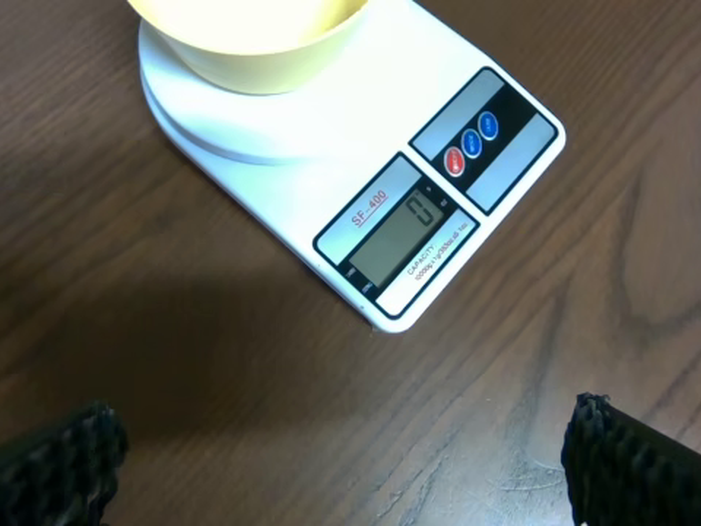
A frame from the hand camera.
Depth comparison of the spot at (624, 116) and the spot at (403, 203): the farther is the spot at (624, 116).
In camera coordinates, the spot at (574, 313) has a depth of 24.4cm.
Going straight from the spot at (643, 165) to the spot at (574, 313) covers 10.0cm.
